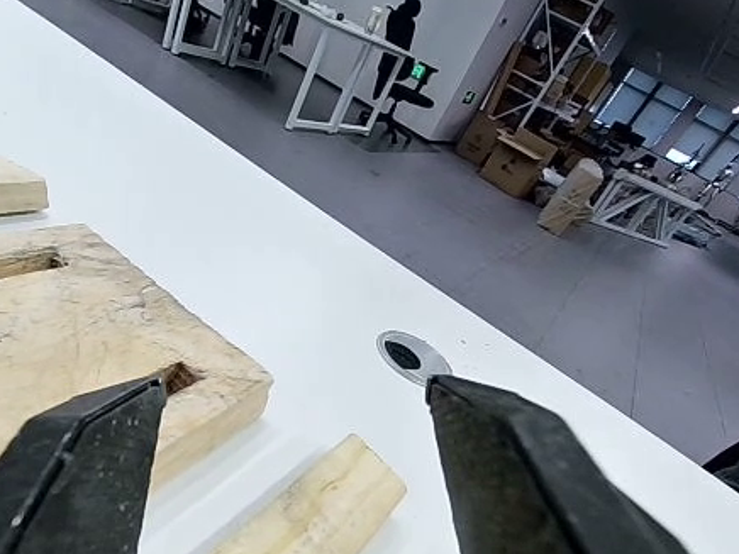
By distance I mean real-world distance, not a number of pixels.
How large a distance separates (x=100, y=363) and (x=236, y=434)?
0.068 m

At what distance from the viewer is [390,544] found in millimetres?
210

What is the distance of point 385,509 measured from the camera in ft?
0.647

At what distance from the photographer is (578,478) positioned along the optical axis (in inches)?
2.58

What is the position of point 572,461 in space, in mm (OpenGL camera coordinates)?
(26, -24, -68)

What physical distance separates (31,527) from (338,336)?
28.6cm

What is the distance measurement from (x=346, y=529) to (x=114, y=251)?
0.178 meters

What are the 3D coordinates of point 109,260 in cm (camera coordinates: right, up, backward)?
(-12.8, 0.9, -24.4)

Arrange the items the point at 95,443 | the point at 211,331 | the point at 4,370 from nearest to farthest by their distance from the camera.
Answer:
the point at 95,443 < the point at 4,370 < the point at 211,331

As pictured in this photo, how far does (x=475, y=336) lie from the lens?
0.429 metres

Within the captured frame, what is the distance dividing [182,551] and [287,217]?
333 millimetres

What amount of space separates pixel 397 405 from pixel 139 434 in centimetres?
23.1

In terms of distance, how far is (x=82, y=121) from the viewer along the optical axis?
1.432 feet

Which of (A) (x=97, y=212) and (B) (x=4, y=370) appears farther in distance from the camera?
(A) (x=97, y=212)

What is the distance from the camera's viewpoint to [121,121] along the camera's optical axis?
1.556ft

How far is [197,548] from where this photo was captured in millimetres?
167

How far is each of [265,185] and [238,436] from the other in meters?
0.324

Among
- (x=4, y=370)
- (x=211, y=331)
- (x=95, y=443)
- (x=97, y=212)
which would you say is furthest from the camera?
(x=97, y=212)

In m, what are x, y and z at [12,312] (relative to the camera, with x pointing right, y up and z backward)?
(-0.138, -0.013, -0.184)

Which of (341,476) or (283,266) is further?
(283,266)

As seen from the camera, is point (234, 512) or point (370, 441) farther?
point (370, 441)

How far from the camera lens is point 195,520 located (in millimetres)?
176

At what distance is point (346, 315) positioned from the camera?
1.188 ft
